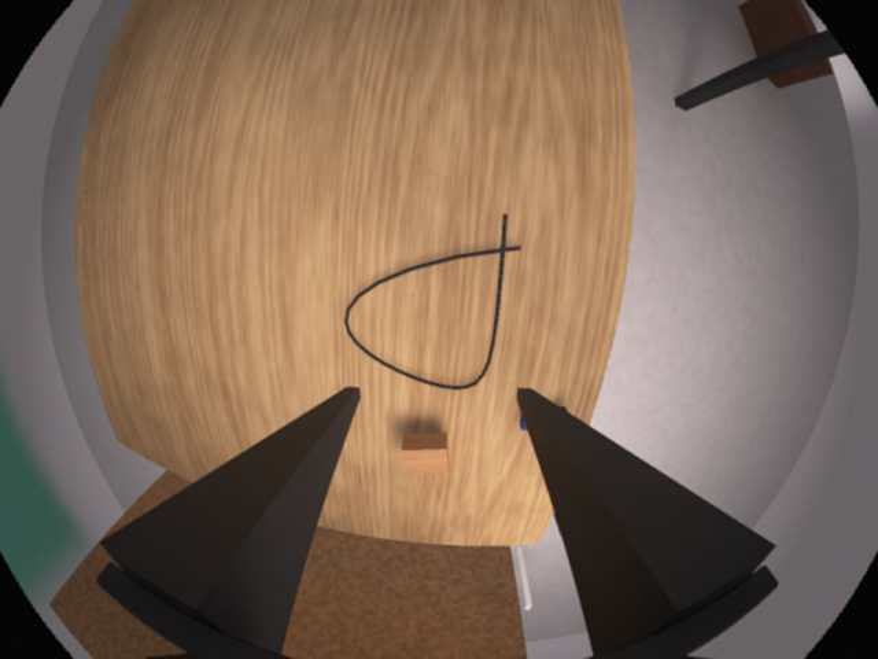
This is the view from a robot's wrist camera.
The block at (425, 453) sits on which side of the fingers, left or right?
Left
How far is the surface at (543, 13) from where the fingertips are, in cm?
About 37.8 cm
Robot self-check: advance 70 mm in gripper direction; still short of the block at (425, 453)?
Yep
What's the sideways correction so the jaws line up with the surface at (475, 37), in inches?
Right by 1.4 in
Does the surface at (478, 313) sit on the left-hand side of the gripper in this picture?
Nope
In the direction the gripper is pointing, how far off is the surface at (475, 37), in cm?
About 17.1 cm
